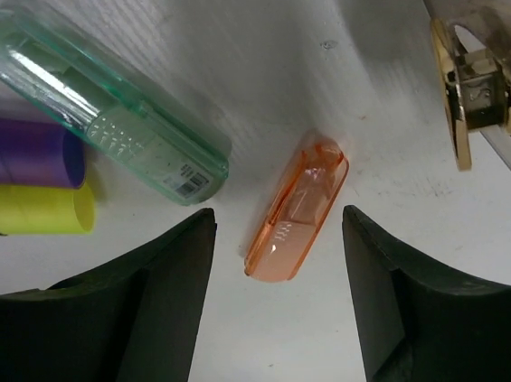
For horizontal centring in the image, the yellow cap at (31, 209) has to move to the right.
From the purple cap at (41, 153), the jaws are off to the right as seen in the photo.
